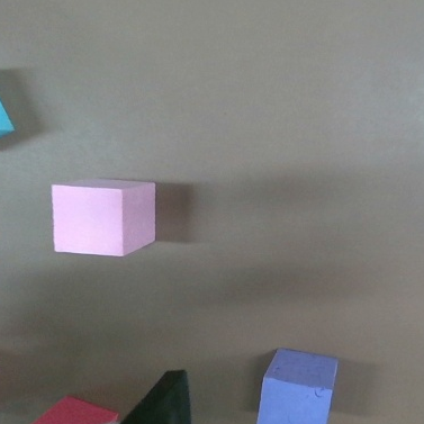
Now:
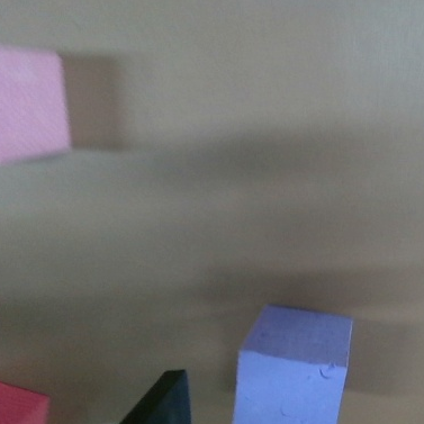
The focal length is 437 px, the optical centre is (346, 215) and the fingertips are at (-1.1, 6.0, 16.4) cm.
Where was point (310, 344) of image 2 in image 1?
[309, 374]
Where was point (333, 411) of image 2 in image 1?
[323, 420]
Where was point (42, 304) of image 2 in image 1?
[122, 342]
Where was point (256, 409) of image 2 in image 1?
[272, 418]
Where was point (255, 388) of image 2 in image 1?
[272, 403]
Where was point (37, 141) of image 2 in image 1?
[141, 240]
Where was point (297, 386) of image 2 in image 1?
[299, 402]
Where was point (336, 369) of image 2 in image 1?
[325, 391]
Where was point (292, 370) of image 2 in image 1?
[297, 391]
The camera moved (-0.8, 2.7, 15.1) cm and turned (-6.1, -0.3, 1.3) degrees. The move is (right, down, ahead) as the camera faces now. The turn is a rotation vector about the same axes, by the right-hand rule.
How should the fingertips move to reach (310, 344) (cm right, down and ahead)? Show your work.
Match in image 1: (309, 374)
Lens distortion: small, but the shift is too small to rely on once the turn is undone
Estimated depth ≈ 26.1 cm
Right of the camera = (x − centre x) × depth ÷ focal length = (310 − 346) × 26.1 ÷ 437 = -2.2 cm
Down from the camera = (y − centre y) × depth ÷ focal length = (344 − 215) × 26.1 ÷ 437 = 7.7 cm
Offset = (right, down, depth) − fingertips = (-2.2, 7.7, 26.1) − (-1.1, 6.0, 16.4) = (-1.1, 1.7, 9.7) cm
Would the fingertips close on that exact spot? no
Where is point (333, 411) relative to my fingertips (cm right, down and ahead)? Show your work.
Match in image 1: (323, 420)
Lens distortion: small
With the camera's turn undone = (323, 420) rotated by (6.1, 0.3, -1.3) degrees = (330, 366)
Shift in y = 366 − 411 = -45 px
Pixels from centre = 366 − 215 = 151 px
Depth = (focal length × move down − pixels from centre × move ahead) ÷ shift = (437 × 2.7 − 151 × 15.1) ÷ (-45) = (1179.9 − 2280.1) ÷ (-45) = -1100.2 ÷ (-45) = 24.4 cm
Right of the camera = (x − centre x) × depth ÷ focal length = (333 − 346) × 24.4 ÷ 437 = -0.7 cm
Down from the camera = (y − centre y) × depth ÷ focal length = (411 − 215) × 24.4 ÷ 437 = 10.9 cm
Offset = (right, down, depth) − fingertips = (-0.7, 10.9, 24.4) − (-1.1, 6.0, 16.4) = (0.4, 4.9, 8.0) cm
Would the fingertips close on that exact spot? no
